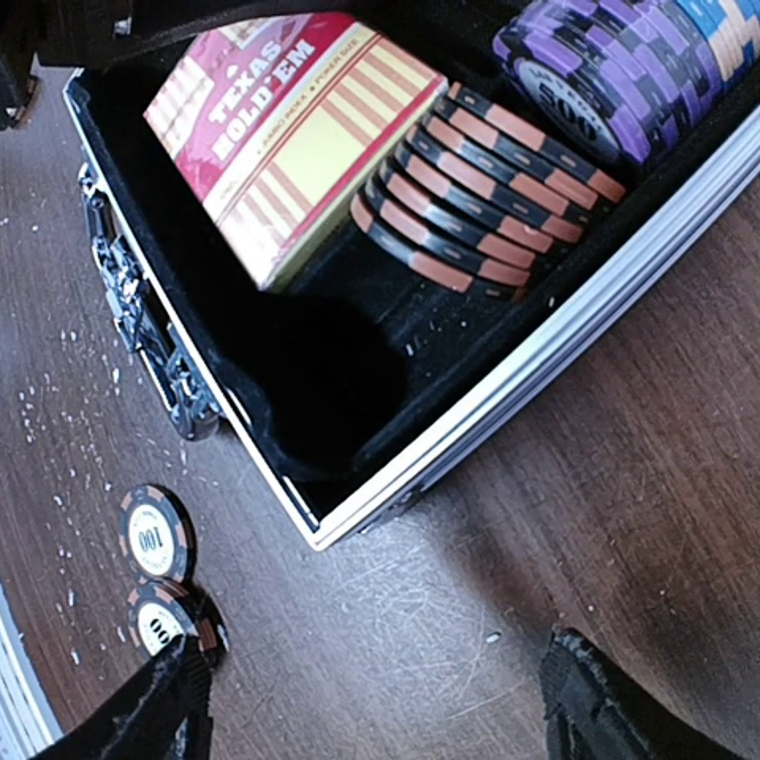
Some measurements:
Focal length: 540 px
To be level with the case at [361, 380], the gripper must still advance 5.5 centimeters.
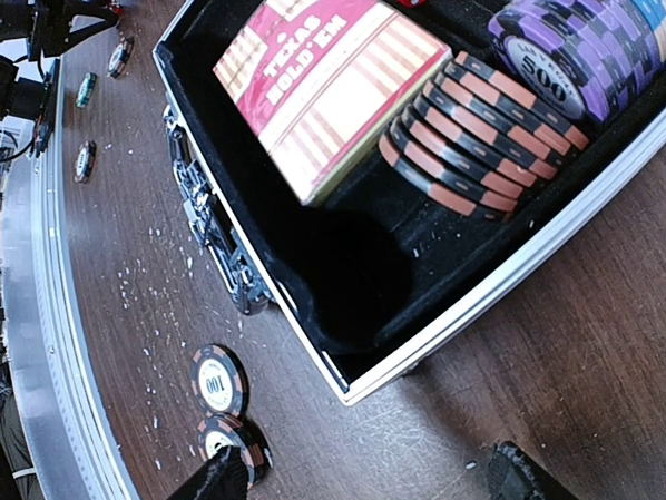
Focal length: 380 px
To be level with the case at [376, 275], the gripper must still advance 4.6 centimeters.
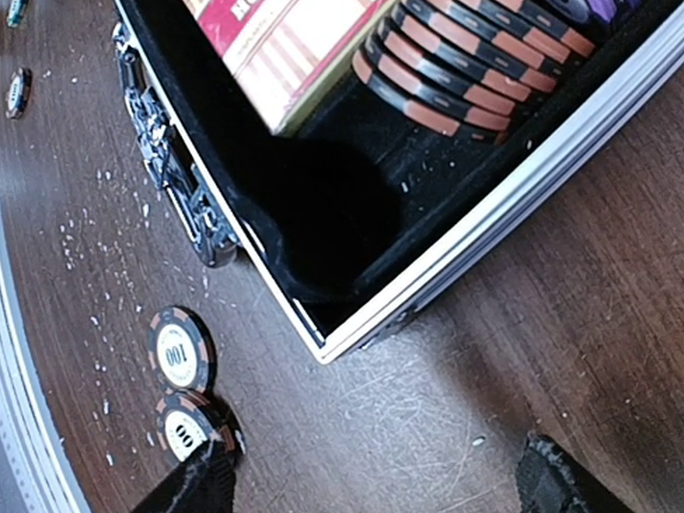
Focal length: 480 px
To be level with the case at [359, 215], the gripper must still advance 5.6 centimeters.
